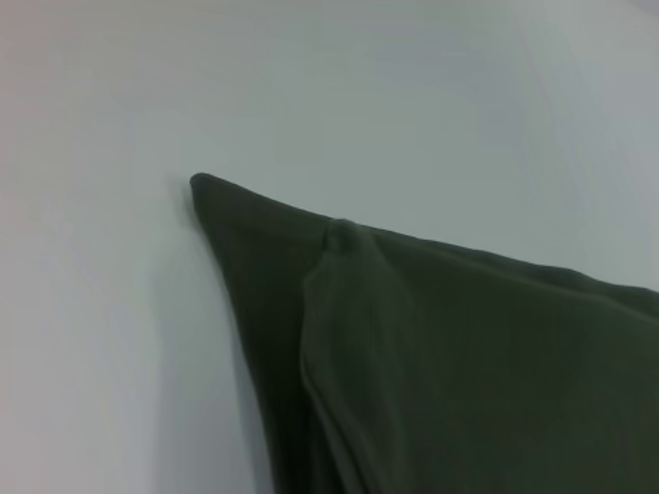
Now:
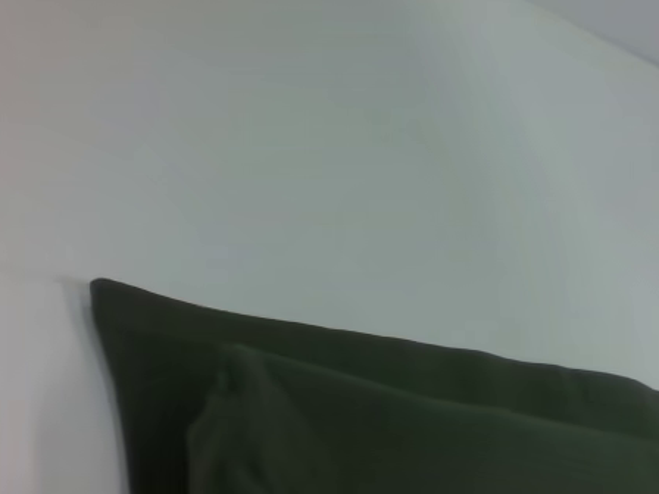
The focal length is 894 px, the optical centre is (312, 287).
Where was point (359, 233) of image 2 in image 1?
[417, 181]
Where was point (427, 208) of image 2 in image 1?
[492, 164]
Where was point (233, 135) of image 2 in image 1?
[282, 80]
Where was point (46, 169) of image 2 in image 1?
[79, 93]
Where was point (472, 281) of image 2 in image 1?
[542, 237]
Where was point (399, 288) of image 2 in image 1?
[461, 237]
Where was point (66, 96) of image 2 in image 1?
[106, 29]
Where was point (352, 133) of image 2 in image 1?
[411, 88]
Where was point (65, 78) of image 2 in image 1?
[106, 13]
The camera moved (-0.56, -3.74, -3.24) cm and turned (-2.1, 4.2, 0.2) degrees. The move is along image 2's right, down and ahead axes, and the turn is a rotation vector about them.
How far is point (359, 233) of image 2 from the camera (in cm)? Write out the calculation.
In image 1: (417, 181)
Lens distortion: small
With the camera's turn undone = (417, 181) rotated by (2.1, -4.2, -0.2) degrees = (351, 148)
Disparity in y = 148 - 233 = -85 px
Pixels from centre = 148 - 287 = -139 px
Depth = (focal length * move down - pixels from centre * move ahead) / disparity = (894 * (-3.74) - (-139) * (-3.24)) / (-85) = (-3343.56 - 450.36) / (-85) = -3793.92 / (-85) = 44.6 cm
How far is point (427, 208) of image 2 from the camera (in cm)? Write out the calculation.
In image 1: (492, 164)
Lens distortion: small
With the camera's turn undone = (492, 164) rotated by (2.1, -4.2, -0.2) degrees = (425, 132)
Disparity in y = 132 - 208 = -76 px
Pixels from centre = 132 - 287 = -155 px
Depth = (focal length * move down - pixels from centre * move ahead) / disparity = (894 * (-3.74) - (-155) * (-3.24)) / (-76) = (-3343.56 - 502.2) / (-76) = -3845.76 / (-76) = 50.6 cm
